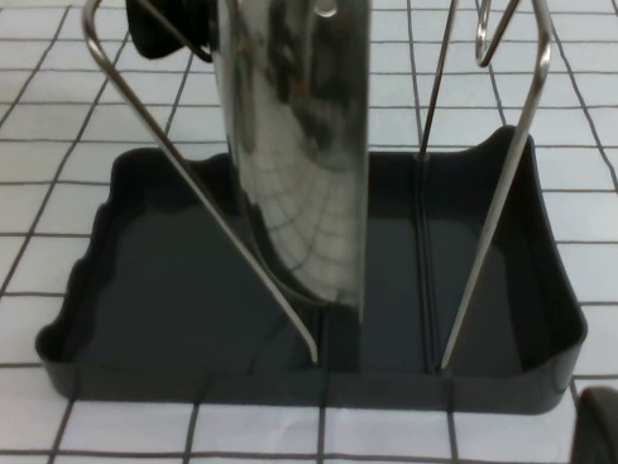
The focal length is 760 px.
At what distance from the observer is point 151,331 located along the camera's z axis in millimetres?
340

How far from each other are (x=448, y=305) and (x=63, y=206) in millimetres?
205

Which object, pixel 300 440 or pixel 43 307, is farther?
pixel 43 307

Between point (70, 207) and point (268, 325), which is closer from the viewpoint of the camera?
point (268, 325)

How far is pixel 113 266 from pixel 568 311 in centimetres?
20.8

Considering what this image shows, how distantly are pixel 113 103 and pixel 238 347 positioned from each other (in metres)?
0.219

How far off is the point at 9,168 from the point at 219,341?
17.9 cm

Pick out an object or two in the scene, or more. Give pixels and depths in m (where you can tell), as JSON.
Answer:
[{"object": "pot lid", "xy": [295, 108]}, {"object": "rack", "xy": [125, 348], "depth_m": 0.333}]

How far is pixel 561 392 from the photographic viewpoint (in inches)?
12.18

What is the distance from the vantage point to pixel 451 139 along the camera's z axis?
0.450 meters

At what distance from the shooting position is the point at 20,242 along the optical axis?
386 mm

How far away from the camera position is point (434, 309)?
13.73 inches

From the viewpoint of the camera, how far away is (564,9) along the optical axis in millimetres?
564

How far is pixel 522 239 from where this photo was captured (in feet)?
1.203

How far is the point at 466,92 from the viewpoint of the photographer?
1.591 ft

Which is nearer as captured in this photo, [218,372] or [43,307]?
[218,372]

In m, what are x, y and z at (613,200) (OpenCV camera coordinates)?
(0.163, -0.017, 0.410)

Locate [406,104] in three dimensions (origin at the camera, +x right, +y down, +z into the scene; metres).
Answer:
(0.061, -0.080, 0.477)
